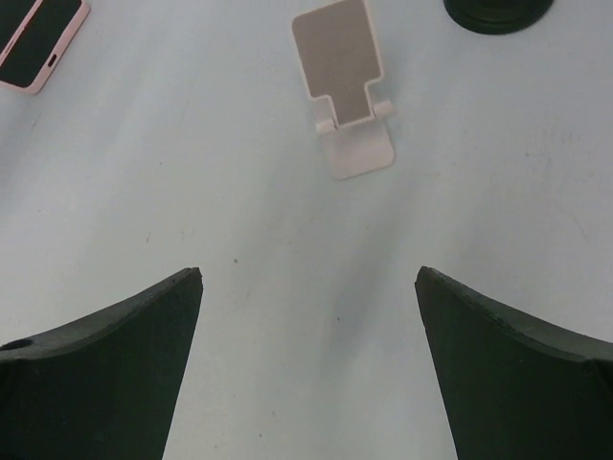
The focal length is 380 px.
> Sliding the camera sideways to get the black round disc out of the shot quickest, which way should it move, right or left?
Left.
> If the black round disc slid straight toward the gripper, which way would it move across this image, right or left?
Left.
